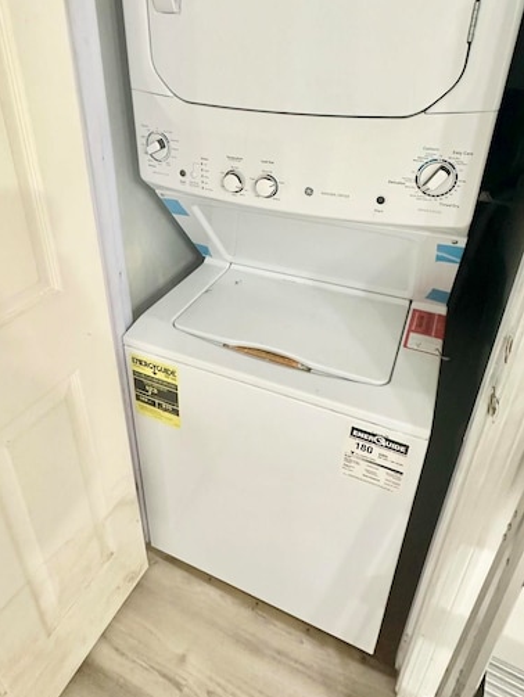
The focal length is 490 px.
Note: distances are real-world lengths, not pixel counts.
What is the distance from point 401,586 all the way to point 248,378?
813mm

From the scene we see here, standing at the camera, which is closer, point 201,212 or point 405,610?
point 201,212

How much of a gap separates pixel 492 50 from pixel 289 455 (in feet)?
2.66

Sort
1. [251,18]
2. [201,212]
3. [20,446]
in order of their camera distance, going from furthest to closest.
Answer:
[201,212] > [20,446] > [251,18]

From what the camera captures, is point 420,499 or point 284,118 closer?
point 284,118

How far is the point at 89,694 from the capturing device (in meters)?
1.33

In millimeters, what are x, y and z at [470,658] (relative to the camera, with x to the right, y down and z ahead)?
(314, 458, 861)

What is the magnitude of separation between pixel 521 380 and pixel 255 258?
708 mm

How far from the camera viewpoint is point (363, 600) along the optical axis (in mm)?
1233

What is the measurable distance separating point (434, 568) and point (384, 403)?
363mm

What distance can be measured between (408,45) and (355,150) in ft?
0.59

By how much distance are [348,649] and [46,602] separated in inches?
30.8

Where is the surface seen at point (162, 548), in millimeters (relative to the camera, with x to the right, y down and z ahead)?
(-292, 554, 1521)

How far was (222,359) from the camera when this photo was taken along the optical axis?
103 centimetres

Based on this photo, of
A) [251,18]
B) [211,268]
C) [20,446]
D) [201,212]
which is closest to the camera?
[251,18]

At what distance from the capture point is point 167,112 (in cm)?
90

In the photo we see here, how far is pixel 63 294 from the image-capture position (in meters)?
0.90

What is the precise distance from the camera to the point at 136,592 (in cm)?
153

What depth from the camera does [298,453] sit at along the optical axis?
3.45 ft

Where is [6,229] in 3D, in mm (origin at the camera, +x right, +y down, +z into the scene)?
(-410, -194, 740)

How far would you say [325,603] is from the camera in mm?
1305

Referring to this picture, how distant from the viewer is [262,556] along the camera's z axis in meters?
1.31

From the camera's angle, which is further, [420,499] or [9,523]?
[420,499]
